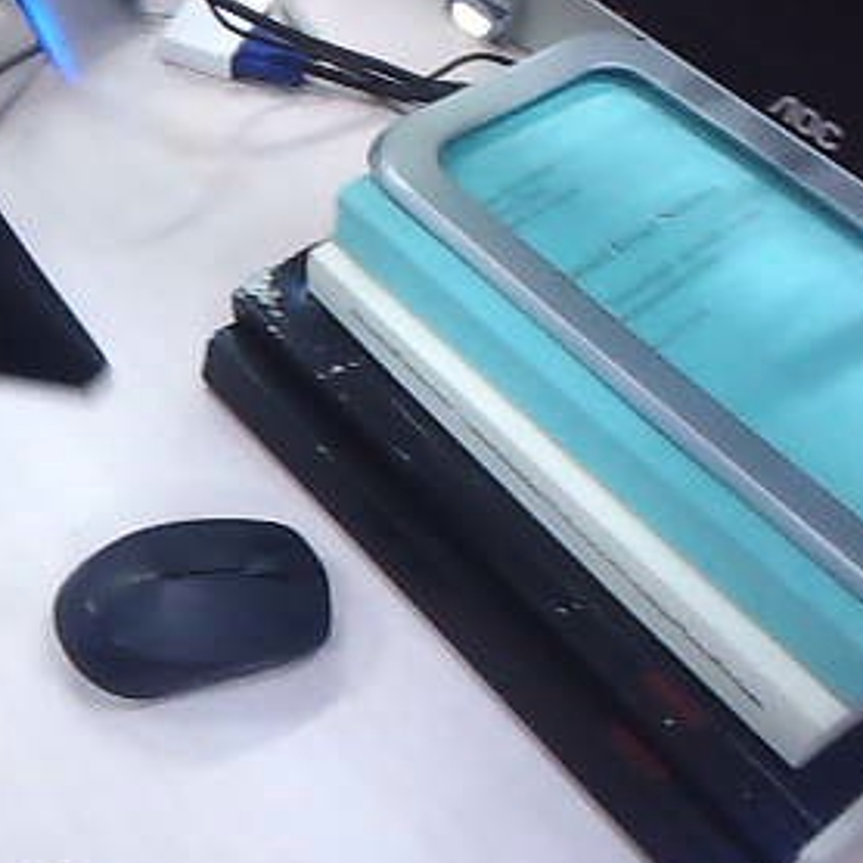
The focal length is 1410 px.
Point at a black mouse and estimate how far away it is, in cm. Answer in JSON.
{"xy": [184, 603], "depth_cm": 48.5}
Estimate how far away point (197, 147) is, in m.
0.69
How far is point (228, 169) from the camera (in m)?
0.68
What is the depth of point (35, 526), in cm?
54.0
